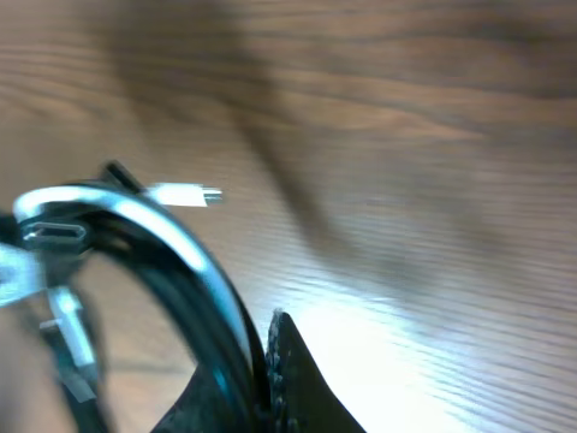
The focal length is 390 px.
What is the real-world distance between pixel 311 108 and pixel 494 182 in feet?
0.347

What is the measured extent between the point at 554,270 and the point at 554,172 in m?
0.045

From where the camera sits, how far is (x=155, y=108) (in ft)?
0.944

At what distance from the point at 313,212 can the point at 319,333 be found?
7.4 centimetres

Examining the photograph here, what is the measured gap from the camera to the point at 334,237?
9.24 inches

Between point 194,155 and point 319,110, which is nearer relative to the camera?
point 319,110

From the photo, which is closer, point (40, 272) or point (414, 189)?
point (40, 272)

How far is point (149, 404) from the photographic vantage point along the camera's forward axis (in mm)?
298

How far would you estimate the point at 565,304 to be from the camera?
19.2cm

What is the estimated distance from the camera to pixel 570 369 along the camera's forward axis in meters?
0.192

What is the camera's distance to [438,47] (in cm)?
21.0

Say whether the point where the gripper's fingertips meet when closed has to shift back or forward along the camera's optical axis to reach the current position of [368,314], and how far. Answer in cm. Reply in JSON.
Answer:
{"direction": "forward", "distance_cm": 13.4}

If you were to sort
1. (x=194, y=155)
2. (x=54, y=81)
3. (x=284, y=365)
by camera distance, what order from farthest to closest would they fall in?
1. (x=54, y=81)
2. (x=194, y=155)
3. (x=284, y=365)

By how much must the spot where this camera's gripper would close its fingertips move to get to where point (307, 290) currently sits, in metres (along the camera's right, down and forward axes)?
(0.021, 0.011, 0.148)

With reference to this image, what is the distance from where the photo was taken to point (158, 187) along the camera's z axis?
0.947 feet

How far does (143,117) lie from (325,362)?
220 millimetres

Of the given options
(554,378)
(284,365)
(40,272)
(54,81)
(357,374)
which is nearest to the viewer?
(284,365)

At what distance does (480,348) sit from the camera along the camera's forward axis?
0.206 m

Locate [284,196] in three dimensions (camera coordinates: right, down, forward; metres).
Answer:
(-0.003, -0.012, 0.247)

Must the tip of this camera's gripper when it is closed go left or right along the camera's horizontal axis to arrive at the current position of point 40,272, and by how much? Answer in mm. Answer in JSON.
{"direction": "left", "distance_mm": 86}

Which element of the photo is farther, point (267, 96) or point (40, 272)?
point (267, 96)

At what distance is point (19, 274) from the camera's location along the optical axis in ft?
0.454

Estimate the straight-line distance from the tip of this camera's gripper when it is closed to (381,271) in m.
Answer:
0.144

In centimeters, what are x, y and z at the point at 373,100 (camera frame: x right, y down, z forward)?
(4.7, -6.5, 22.4)

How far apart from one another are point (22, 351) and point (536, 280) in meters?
0.435

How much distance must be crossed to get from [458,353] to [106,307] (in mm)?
263

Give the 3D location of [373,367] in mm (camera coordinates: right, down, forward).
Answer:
(48, 86, 228)
